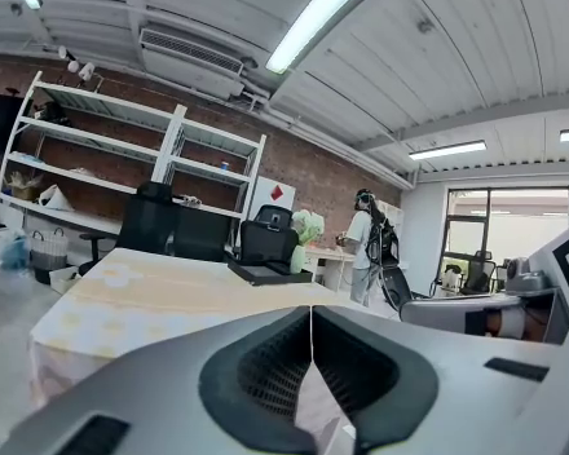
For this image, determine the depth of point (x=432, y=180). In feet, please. Relative to the camera, point (x=432, y=180) sits at a depth of 11.7 feet.
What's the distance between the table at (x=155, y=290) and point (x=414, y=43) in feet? The segment joining the table at (x=155, y=290) and point (x=414, y=43) has a length of 7.9 feet.
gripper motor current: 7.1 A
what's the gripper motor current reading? 7.1 A
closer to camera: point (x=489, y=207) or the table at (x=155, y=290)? From the camera's viewpoint, the closer of point (x=489, y=207) and the table at (x=155, y=290) is the table at (x=155, y=290).
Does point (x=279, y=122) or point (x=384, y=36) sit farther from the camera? From the camera's viewpoint, the farther of point (x=279, y=122) and point (x=384, y=36) is point (x=279, y=122).
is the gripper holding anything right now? no, there's nothing between its black fingers.
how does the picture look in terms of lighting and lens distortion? it's brightly lit, with a wide fisheye look that bends and tilts the room.
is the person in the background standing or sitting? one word standing
